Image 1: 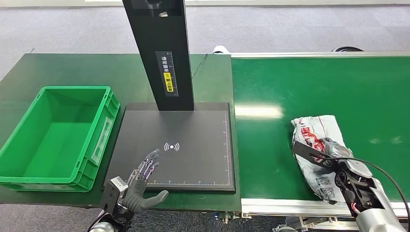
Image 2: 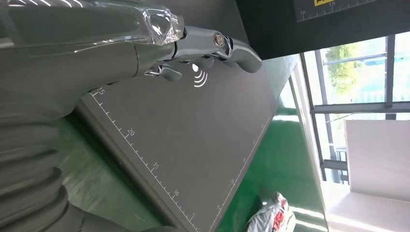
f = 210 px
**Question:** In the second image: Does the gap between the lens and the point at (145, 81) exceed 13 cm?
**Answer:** Yes

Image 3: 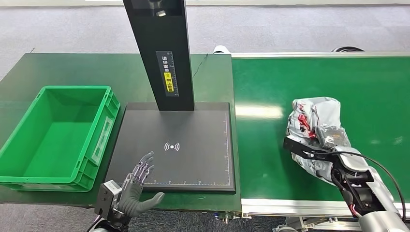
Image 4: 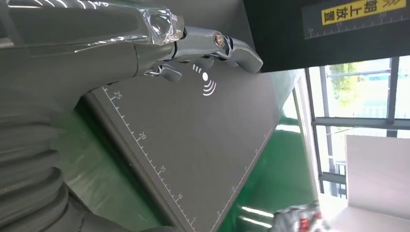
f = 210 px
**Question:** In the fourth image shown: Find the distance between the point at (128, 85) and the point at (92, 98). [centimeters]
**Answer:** 3.0 cm

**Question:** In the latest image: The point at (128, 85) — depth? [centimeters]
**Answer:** 17.7 cm

